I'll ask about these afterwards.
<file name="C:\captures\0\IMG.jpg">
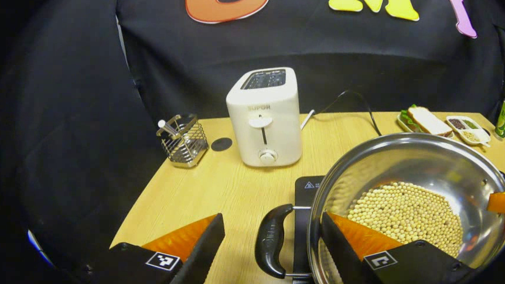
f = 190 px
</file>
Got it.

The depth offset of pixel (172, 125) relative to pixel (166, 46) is -3.4 inches.
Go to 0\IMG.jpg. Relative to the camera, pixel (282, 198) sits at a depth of 11.1 inches.
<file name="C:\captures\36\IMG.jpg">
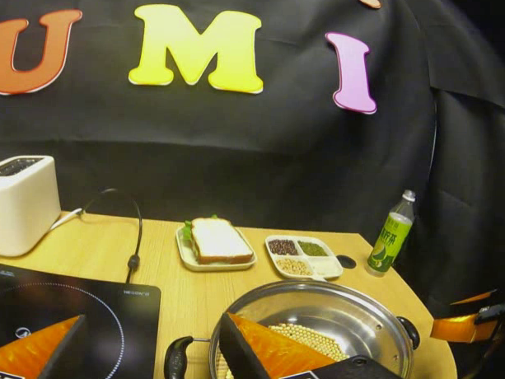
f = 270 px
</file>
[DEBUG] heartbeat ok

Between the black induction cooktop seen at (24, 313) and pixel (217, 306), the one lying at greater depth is pixel (217, 306).
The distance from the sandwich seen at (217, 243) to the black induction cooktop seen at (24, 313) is 13.4 inches.
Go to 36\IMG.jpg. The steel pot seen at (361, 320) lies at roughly 12.0 inches from the camera.
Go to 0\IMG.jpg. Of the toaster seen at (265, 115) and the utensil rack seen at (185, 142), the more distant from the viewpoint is the utensil rack.
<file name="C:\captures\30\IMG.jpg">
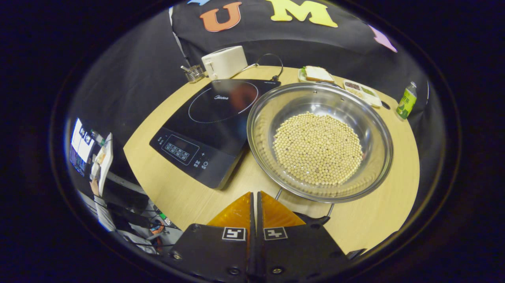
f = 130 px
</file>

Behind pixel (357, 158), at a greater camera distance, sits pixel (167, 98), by 12.3 inches.
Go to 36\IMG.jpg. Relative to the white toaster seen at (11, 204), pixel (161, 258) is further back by 6.1 inches.
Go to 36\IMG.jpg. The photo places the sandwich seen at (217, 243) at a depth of 18.2 inches.
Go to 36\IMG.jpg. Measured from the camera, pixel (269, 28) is 23.3 inches away.
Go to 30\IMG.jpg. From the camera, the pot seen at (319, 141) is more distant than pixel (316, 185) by 1.9 inches.
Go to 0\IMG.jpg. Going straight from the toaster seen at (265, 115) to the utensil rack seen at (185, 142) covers 7.2 inches.
